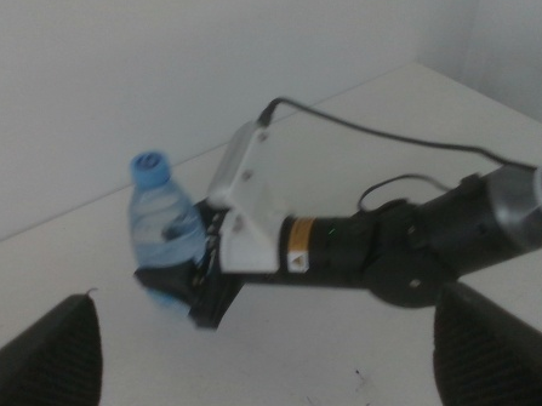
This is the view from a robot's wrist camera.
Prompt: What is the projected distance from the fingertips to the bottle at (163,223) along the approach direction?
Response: Roughly 297 mm.

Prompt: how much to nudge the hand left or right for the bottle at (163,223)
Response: 72 mm left.

